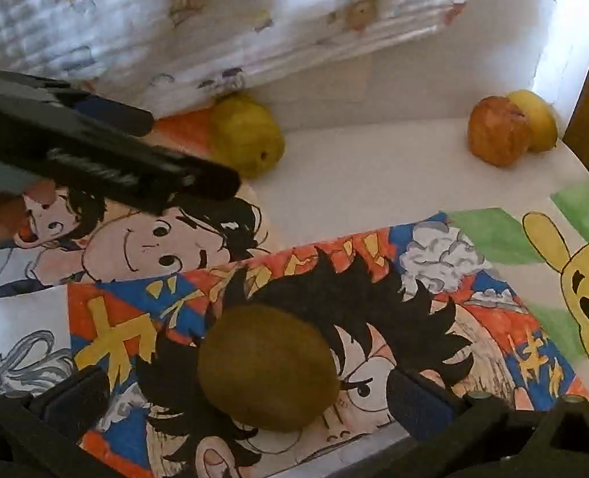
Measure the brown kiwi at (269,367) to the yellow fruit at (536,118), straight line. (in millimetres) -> approx. 356 millimetres
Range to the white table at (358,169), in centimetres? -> approx. 34.6 centimetres
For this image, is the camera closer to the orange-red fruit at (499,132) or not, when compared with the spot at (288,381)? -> no
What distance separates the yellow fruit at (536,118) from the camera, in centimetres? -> approx. 36.1 centimetres
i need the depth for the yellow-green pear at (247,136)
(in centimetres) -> approx. 29.6 centimetres
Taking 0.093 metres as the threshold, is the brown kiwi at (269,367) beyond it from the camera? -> yes
